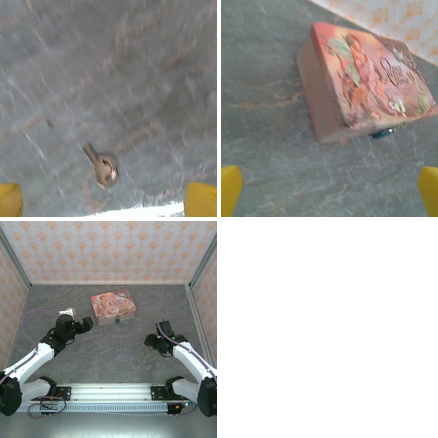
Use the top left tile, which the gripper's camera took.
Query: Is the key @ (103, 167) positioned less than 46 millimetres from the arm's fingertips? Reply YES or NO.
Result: NO
